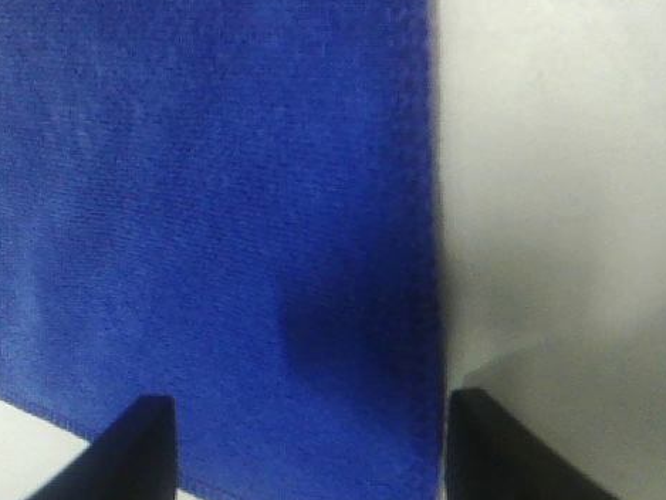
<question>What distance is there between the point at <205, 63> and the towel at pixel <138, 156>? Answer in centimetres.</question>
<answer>around 2.4 cm</answer>
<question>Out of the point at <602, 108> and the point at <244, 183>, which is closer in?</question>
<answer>the point at <602, 108></answer>
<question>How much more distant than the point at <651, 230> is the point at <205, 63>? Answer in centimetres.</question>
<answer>around 2.2 cm</answer>
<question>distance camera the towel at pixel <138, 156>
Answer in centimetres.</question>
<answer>around 12.2 cm</answer>
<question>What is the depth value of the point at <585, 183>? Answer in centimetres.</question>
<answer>around 8.6 cm</answer>
